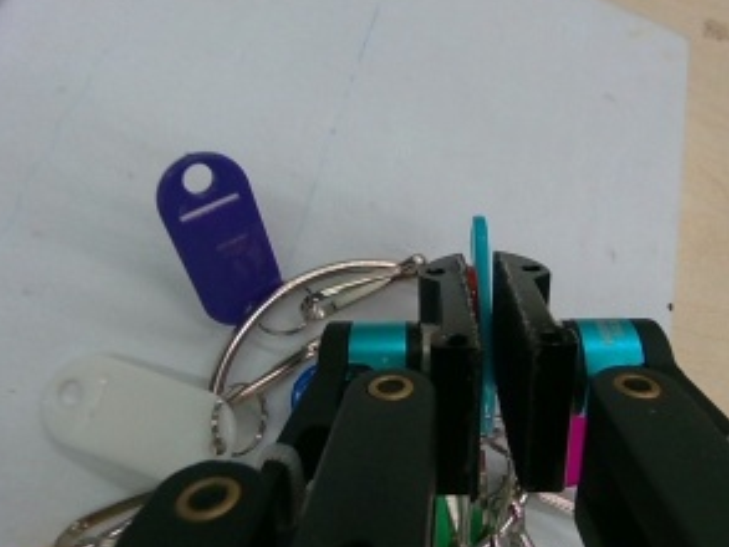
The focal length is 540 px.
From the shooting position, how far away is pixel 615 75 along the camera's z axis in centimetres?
20.2

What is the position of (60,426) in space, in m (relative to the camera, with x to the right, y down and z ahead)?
(-0.070, 0.036, 0.134)

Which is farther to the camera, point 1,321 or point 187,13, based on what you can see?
point 187,13

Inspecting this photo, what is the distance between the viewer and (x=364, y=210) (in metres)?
0.167

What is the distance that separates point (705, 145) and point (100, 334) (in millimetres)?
242

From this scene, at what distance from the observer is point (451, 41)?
0.640 feet

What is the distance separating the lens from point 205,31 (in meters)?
0.181

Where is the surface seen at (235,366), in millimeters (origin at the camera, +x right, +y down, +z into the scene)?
(-33, 25, 146)

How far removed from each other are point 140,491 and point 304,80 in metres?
0.128

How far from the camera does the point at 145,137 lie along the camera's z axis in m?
0.165

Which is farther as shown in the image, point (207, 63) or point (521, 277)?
point (207, 63)

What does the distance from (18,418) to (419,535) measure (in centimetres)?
12.3

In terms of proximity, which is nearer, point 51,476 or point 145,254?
point 51,476

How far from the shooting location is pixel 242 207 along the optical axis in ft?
0.443

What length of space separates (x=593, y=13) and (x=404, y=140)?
0.107m

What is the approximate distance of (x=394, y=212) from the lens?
16.8cm

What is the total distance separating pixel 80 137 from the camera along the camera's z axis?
0.162 metres
